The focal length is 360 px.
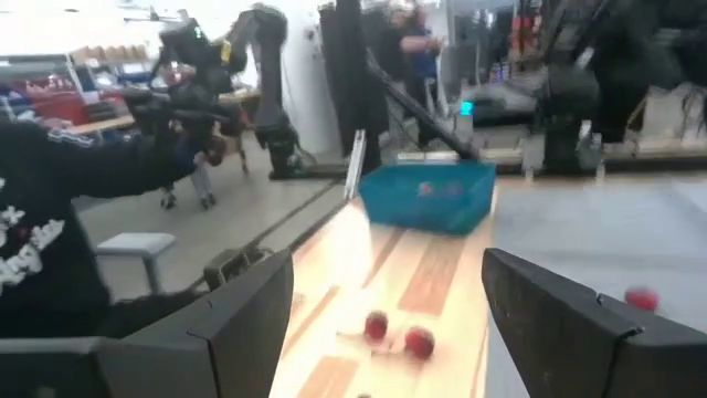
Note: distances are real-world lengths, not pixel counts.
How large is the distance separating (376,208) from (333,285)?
0.17 m

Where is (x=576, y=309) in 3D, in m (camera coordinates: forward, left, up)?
(0.068, -0.043, -0.021)

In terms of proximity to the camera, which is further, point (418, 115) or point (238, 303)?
point (418, 115)

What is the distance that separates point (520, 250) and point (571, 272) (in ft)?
0.21

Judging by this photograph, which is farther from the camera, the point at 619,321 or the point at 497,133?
the point at 497,133

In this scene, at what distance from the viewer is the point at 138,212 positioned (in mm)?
3616

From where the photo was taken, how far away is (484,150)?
0.82m

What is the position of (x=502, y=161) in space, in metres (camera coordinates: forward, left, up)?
(0.693, -0.287, 0.075)

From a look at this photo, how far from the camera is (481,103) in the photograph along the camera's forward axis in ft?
3.36

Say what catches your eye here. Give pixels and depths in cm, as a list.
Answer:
- cherries (420, 345): 29.7 cm

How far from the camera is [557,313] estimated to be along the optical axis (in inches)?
2.90

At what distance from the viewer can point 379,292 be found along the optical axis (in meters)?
0.40

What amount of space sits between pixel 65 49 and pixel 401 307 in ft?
14.56

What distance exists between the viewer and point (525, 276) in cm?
8.5

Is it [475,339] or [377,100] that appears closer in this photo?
[475,339]

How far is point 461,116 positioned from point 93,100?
106.90 inches

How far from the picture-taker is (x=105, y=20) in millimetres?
3668

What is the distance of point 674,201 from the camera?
1.552ft
